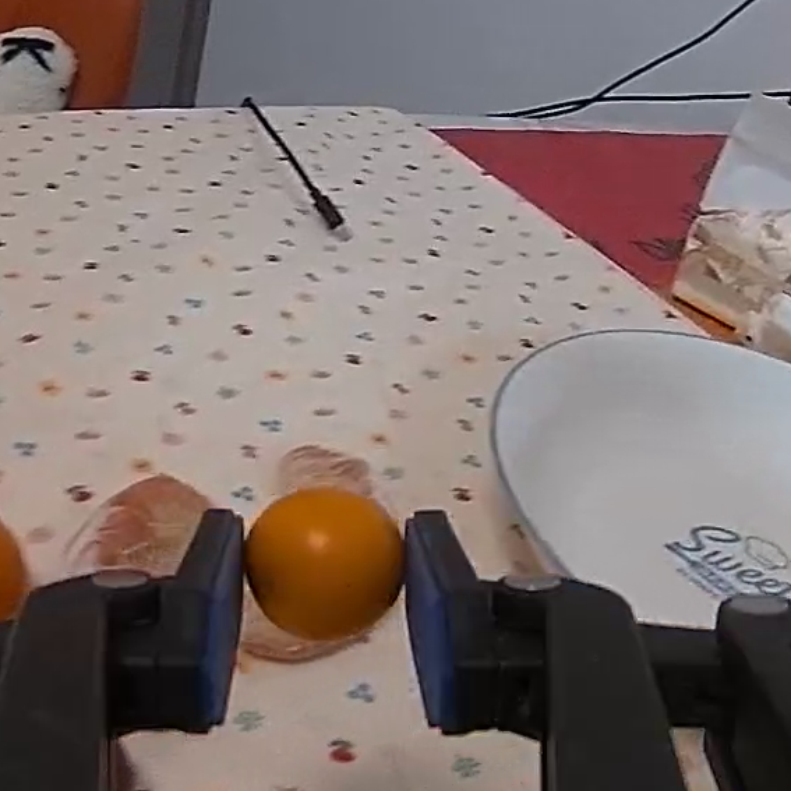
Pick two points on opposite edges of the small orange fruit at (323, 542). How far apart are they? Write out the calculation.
Physical span ≈ 2.2 cm
Endpoints: (323, 488), (323, 641)
Span in pixels = 641 - 488 = 153 px
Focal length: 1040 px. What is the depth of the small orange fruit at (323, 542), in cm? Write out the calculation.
Depth = focal length * physical span / span in pixels = 1040 * 2.2 / 153 = 15.0 cm
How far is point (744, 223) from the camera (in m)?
0.51
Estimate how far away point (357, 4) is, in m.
1.55
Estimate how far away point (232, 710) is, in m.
0.25
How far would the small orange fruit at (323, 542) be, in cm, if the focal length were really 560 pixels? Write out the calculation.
Depth = focal length * physical span / span in pixels = 560 * 2.2 / 153 = 8.1 cm
